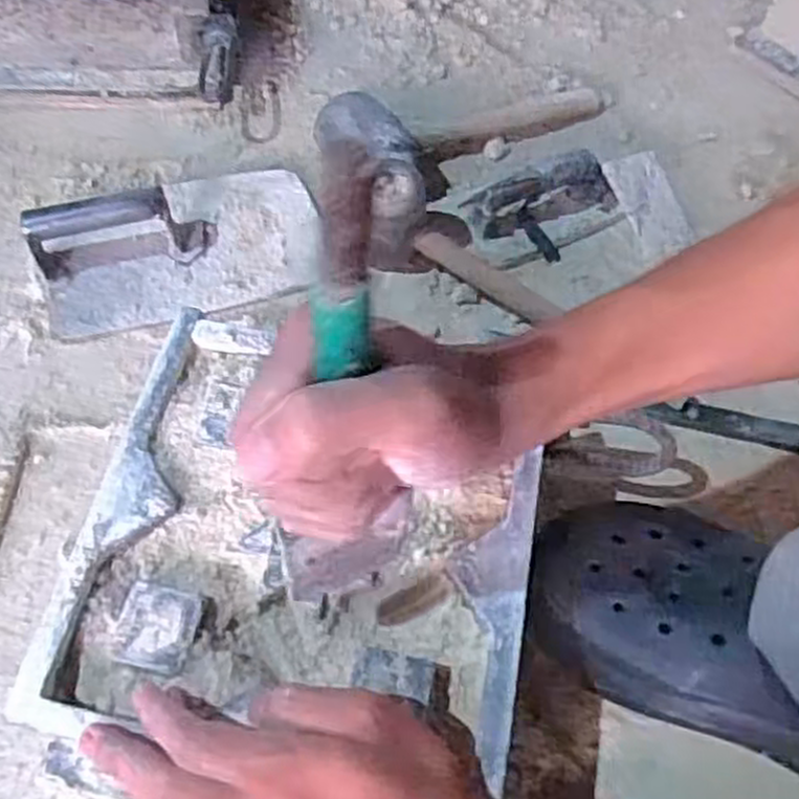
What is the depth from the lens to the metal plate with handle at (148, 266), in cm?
67.1
